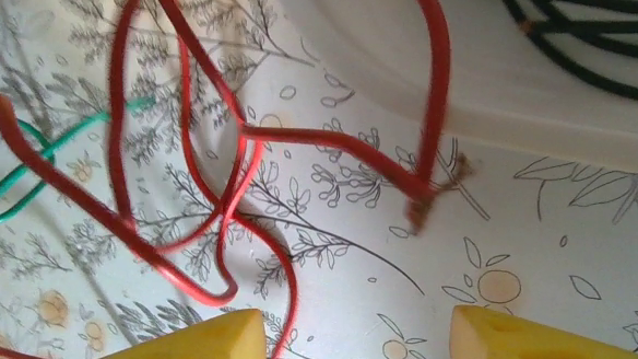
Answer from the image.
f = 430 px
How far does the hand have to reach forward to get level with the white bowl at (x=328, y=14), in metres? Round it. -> 0.08 metres.
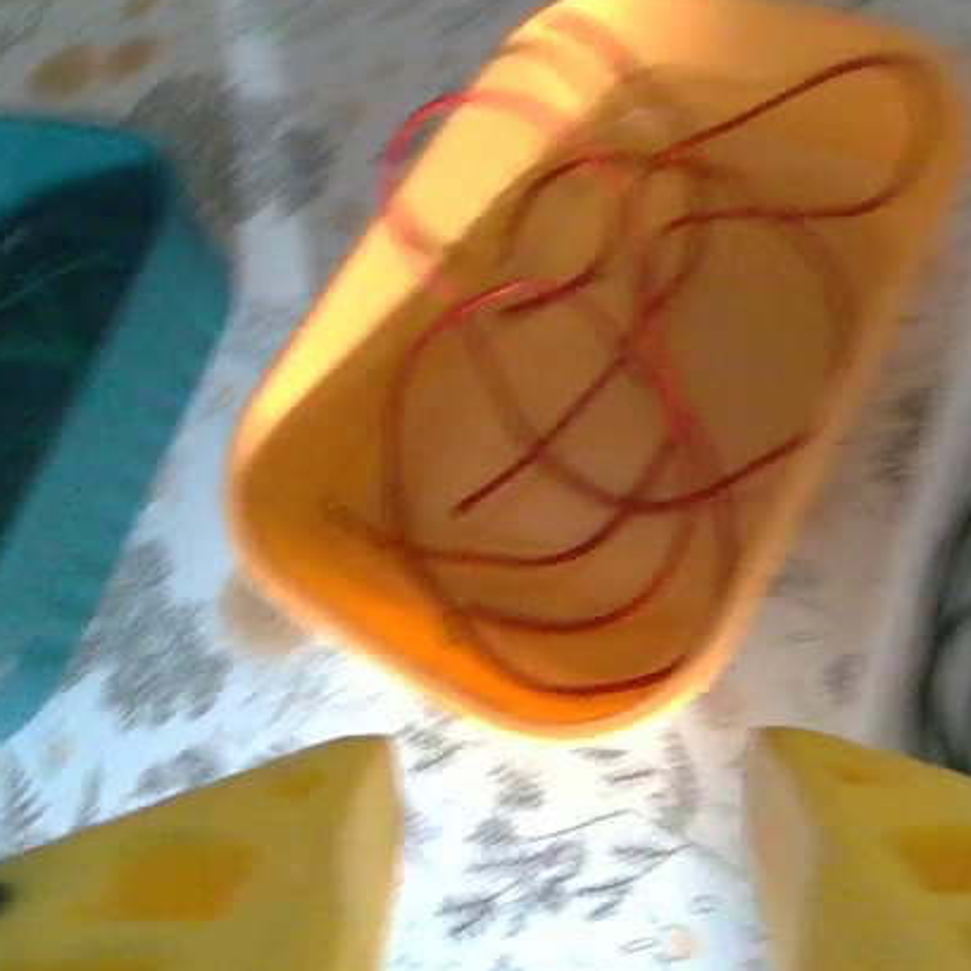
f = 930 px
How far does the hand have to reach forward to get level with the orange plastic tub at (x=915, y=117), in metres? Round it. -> 0.23 metres.
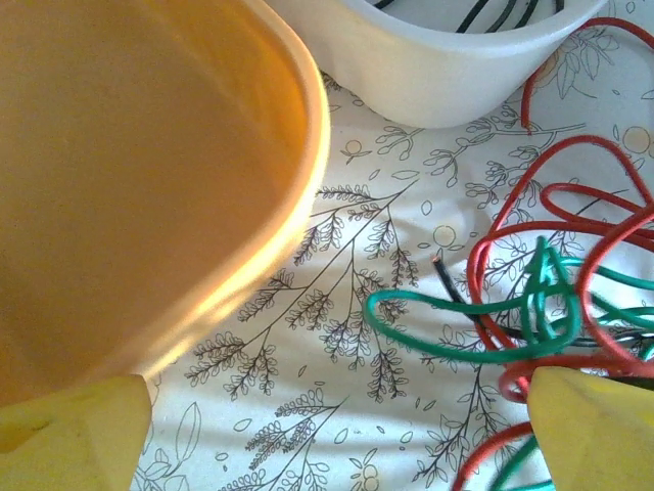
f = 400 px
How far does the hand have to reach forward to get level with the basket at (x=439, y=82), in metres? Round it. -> 0.07 metres.
